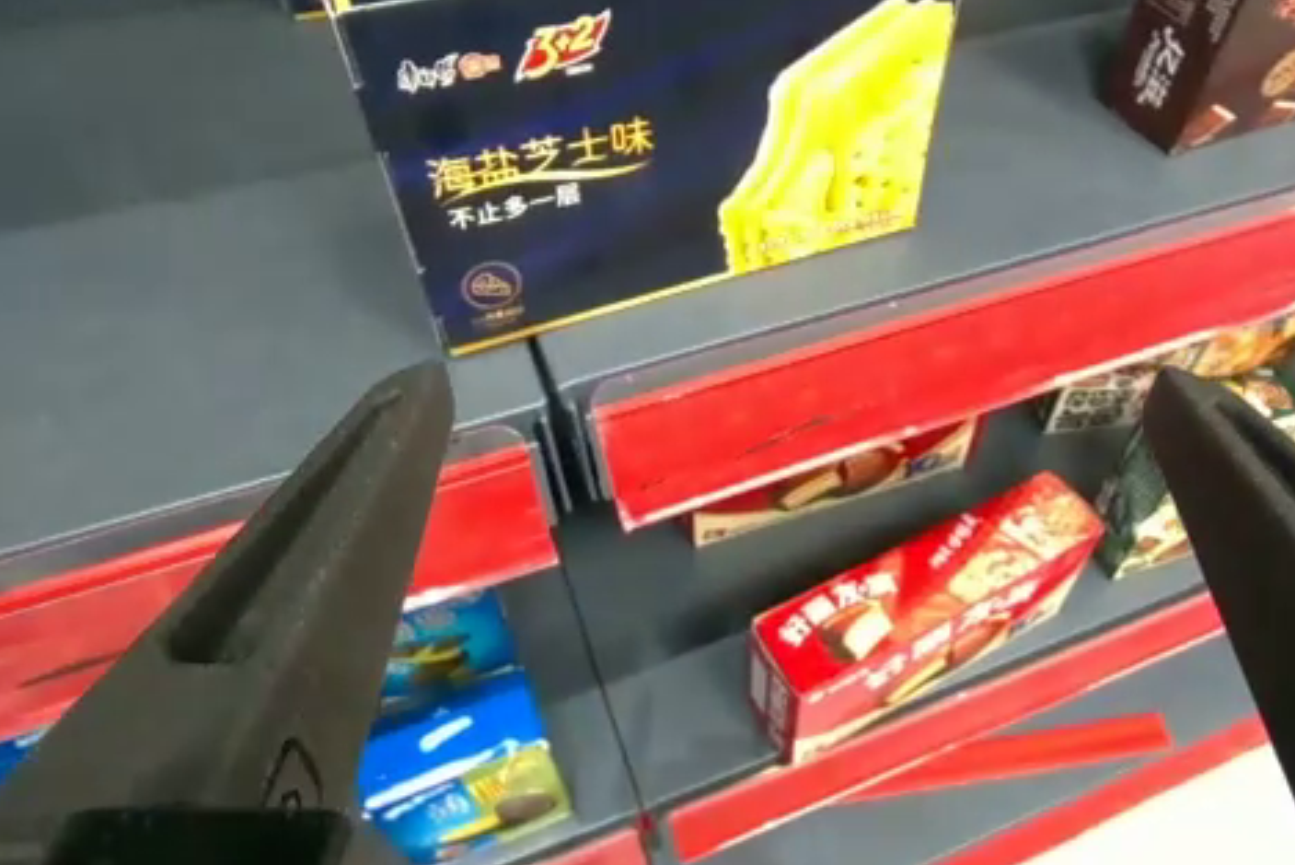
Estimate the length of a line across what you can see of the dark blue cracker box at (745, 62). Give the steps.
Physical span ≈ 14.0 cm
Edges: (381, 154), (954, 10)
Apparent span = sqrt((954 - 381)^2 + (154 - 10)^2) = 591 px
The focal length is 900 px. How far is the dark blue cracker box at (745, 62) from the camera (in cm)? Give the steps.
Depth = focal length * physical span / apparent span = 900 * 14.0 / 591 = 21.3 cm
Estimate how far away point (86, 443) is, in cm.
22.3
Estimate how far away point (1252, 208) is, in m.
0.287
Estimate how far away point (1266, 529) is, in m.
0.094
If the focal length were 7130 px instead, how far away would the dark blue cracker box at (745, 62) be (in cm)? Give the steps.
Depth = focal length * physical span / apparent span = 7130 * 14.0 / 591 = 168.9 cm
